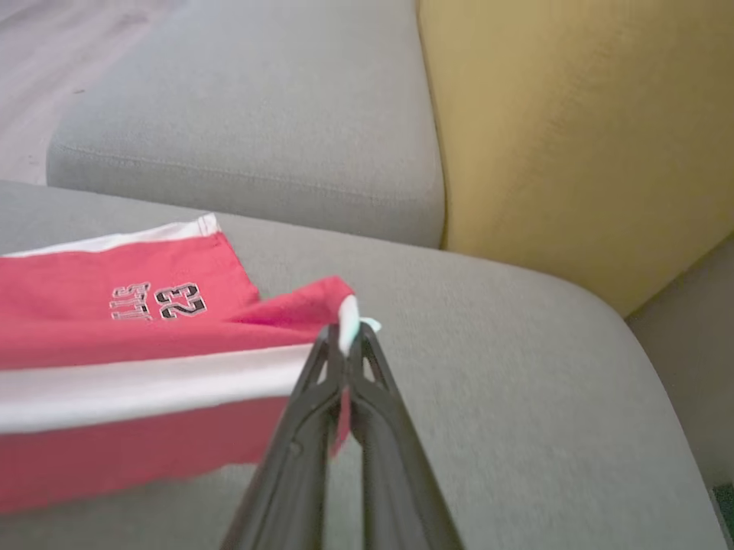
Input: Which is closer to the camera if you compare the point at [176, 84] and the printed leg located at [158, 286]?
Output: The printed leg located at [158, 286]
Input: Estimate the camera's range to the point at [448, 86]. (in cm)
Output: 71.5 cm
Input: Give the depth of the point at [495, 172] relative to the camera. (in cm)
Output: 48.1 cm
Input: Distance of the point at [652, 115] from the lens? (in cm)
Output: 37.1 cm
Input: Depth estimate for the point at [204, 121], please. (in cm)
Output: 50.6 cm
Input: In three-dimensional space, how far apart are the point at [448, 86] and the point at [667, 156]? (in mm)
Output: 416 mm
